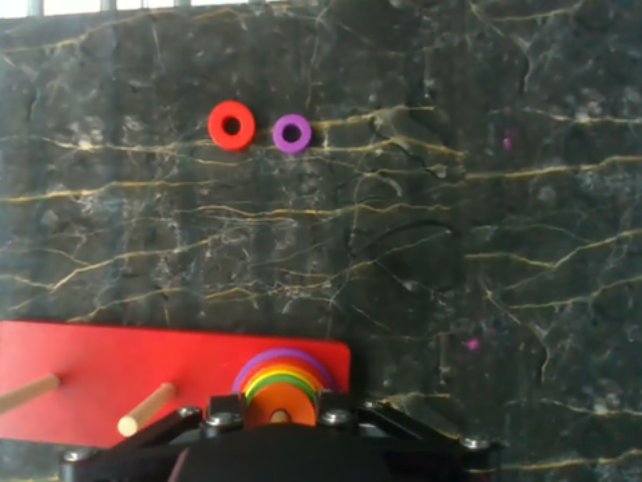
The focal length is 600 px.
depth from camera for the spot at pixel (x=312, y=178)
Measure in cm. 31.3 cm.
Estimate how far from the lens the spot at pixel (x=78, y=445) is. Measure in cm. 30.4 cm.
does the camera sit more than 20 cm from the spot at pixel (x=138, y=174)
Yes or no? Yes.
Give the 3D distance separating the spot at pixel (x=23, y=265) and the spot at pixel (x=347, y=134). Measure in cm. 18.3 cm.
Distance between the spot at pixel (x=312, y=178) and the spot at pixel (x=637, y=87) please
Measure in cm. 17.0 cm.
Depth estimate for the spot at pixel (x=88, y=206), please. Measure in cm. 31.2 cm.
